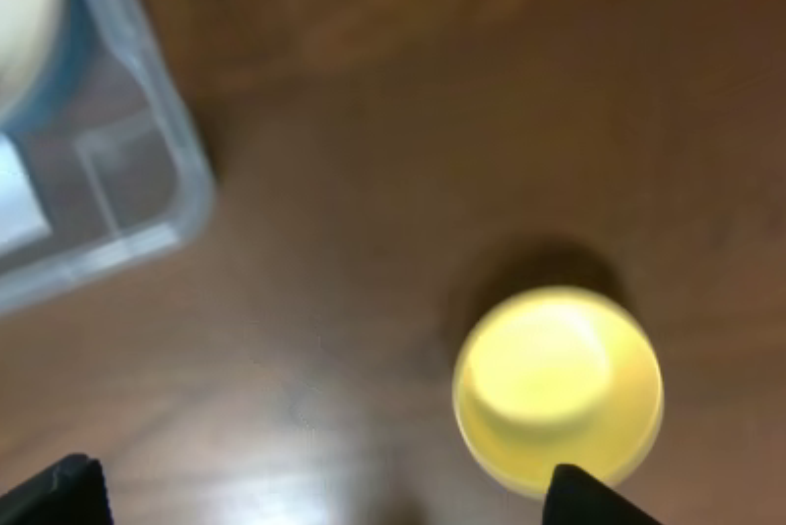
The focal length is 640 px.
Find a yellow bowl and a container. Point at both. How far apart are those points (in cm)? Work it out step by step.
Yellow bowl: at (555, 372), depth: about 40.9 cm
Container: at (57, 203), depth: about 41.7 cm
Offset in the image plane: about 34.1 cm
Depth offset = 41.7 - 40.9 = 0.8 cm
Distance = sqrt(offset in the image plane^2 + depth offset^2) = sqrt(34.1^2 + 0.8^2) = 34.1 cm
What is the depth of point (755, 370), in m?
0.404
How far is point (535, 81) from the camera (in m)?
0.395
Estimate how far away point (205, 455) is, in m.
0.429
